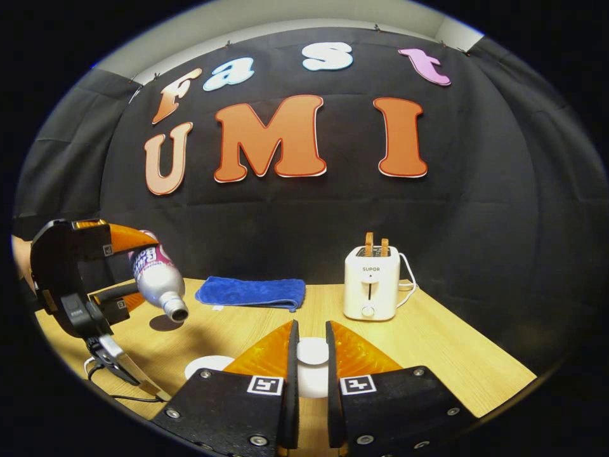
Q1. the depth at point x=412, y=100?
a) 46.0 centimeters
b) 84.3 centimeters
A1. a

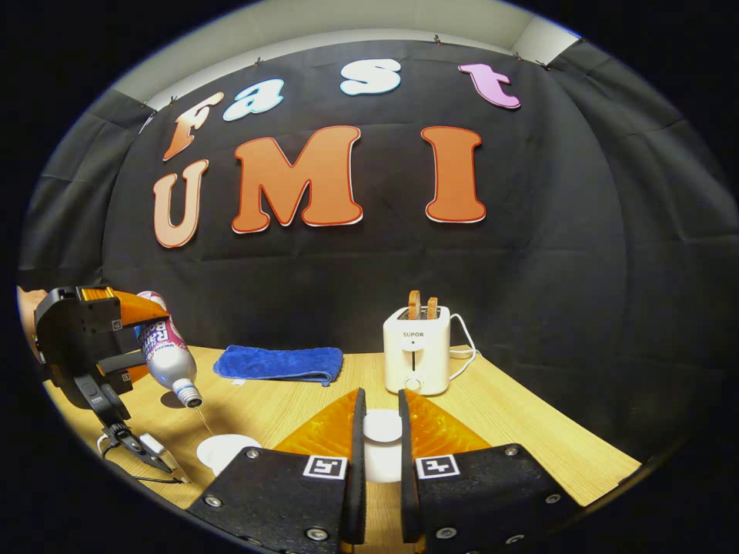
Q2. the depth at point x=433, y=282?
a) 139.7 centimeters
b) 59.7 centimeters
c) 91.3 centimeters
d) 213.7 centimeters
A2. b

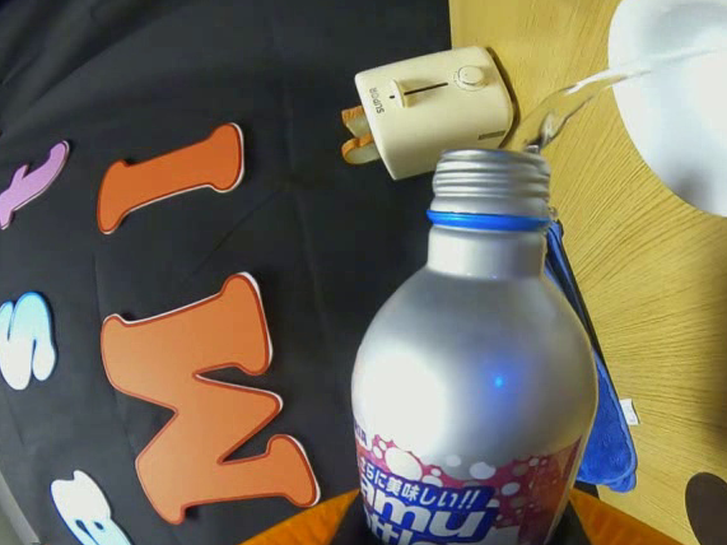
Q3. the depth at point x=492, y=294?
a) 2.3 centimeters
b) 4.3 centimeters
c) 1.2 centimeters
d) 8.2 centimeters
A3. d

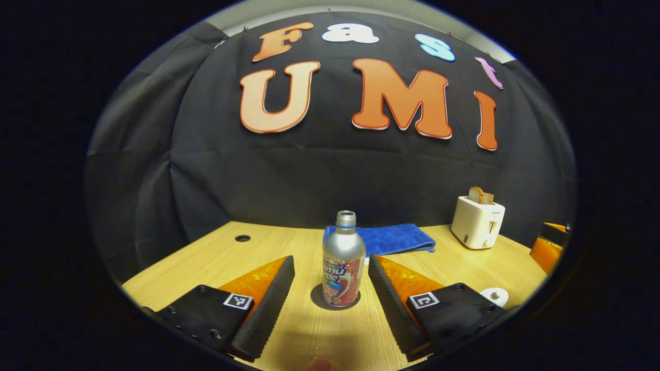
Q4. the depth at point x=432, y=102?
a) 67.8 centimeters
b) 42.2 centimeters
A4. b

